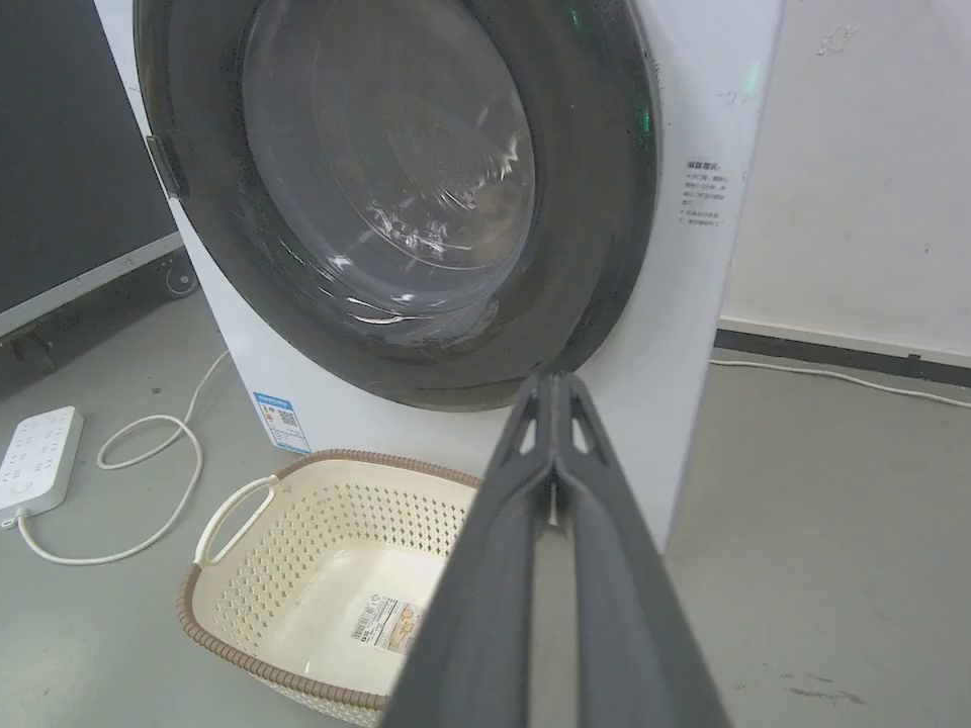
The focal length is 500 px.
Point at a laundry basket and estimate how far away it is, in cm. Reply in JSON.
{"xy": [303, 603], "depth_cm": 59.6}
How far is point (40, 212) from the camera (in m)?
0.904
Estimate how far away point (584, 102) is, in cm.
32.2
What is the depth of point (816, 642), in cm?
55.3
